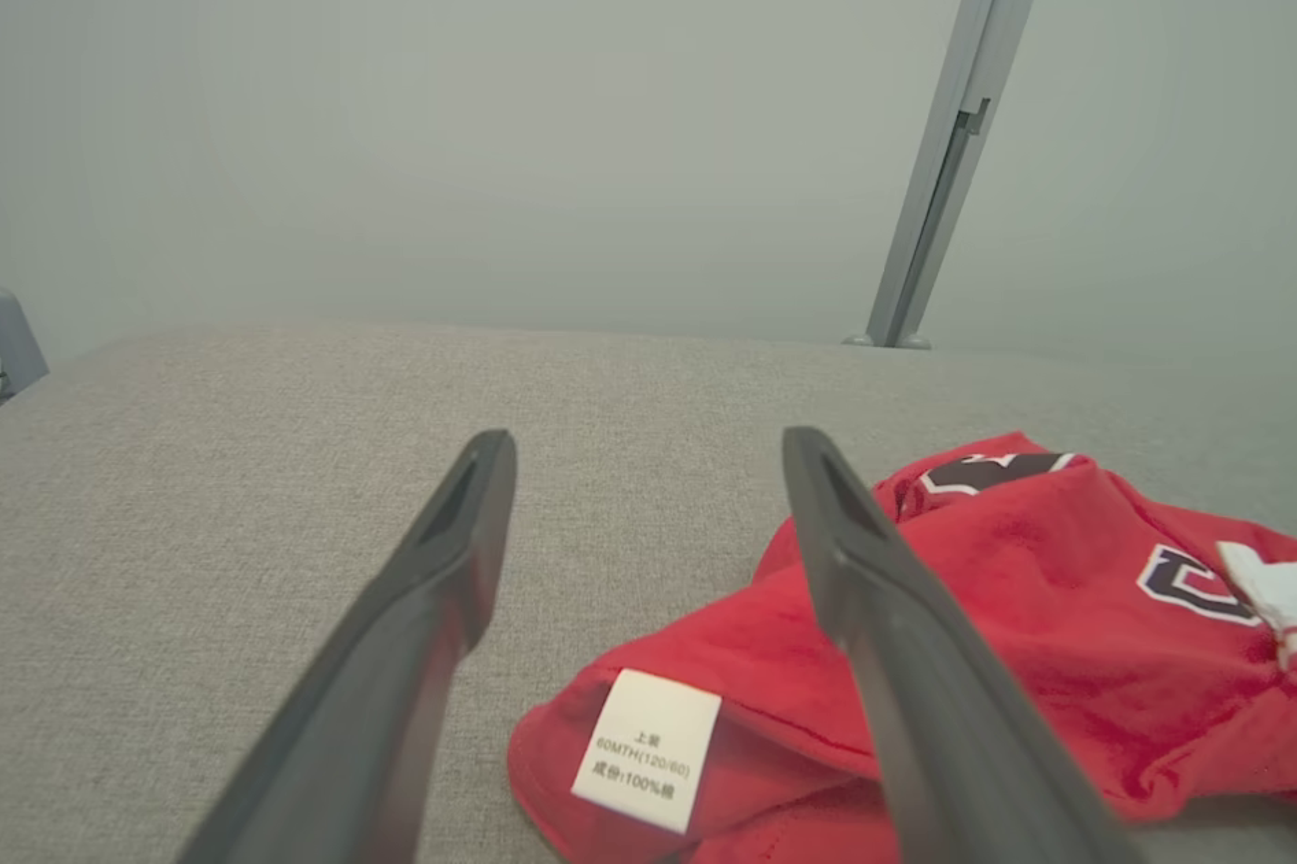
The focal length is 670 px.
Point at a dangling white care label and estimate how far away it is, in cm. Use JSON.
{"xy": [643, 759], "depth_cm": 15.1}
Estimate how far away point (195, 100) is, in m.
0.62
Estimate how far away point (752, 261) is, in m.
0.74
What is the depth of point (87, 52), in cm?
59.1
